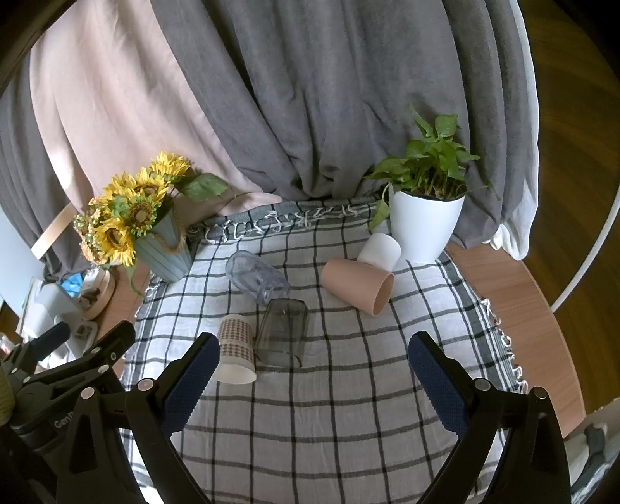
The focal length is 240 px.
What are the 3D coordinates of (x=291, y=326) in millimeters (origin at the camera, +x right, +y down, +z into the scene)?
(-31, 85, 332)

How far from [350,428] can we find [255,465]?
0.140 m

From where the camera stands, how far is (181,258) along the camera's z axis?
48.3 cm

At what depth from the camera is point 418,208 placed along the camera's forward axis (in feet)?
1.113

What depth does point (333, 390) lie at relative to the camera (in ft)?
0.991

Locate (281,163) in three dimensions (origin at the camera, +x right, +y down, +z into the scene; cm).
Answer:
(-6.7, -21.6, 46.9)

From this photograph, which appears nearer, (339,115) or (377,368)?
(377,368)

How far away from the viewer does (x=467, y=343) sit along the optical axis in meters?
0.308

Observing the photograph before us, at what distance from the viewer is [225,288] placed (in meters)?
0.464

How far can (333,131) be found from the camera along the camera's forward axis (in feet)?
1.240

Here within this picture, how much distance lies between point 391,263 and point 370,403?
0.234 metres

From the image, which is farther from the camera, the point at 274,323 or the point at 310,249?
the point at 310,249

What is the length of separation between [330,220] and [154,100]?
48.8 cm

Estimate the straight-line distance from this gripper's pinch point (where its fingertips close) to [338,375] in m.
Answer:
0.226

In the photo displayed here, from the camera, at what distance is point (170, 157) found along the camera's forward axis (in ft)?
1.291

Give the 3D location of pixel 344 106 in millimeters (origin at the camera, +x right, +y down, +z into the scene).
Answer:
(53, -275, 342)

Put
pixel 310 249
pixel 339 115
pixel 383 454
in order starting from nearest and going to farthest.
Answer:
1. pixel 383 454
2. pixel 339 115
3. pixel 310 249

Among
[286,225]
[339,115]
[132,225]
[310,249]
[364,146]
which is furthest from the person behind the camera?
[286,225]

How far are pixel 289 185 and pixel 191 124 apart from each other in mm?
278

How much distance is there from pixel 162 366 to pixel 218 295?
0.185 meters

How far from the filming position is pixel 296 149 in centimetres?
45.8

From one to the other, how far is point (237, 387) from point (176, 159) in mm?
450

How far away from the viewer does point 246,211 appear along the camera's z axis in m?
0.575

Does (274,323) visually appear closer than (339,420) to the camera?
No

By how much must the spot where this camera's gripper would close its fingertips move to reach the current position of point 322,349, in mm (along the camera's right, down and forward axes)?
(13, 89, 221)

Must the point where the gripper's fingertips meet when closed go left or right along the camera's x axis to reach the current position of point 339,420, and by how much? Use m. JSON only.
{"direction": "right", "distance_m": 0.034}

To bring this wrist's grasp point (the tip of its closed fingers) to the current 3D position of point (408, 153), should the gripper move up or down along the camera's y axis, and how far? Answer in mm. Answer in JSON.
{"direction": "up", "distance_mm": 190}
